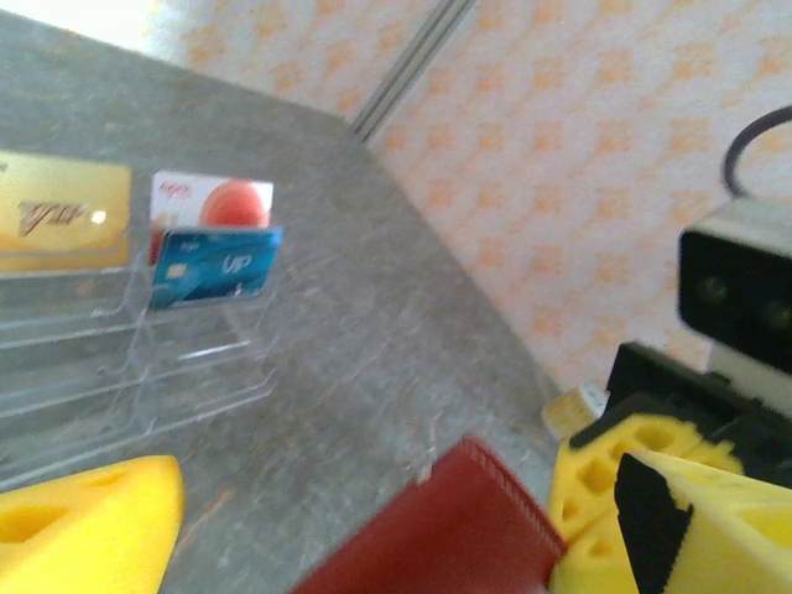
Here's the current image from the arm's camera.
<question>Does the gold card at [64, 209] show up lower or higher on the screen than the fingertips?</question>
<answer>Higher</answer>
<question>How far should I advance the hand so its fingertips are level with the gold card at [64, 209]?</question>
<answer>6 in</answer>
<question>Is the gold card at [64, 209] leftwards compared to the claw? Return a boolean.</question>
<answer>True</answer>
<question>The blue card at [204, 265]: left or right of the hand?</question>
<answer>Left</answer>
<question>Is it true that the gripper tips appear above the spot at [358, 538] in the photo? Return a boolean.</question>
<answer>True</answer>
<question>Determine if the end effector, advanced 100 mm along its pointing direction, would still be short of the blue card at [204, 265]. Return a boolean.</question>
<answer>True</answer>
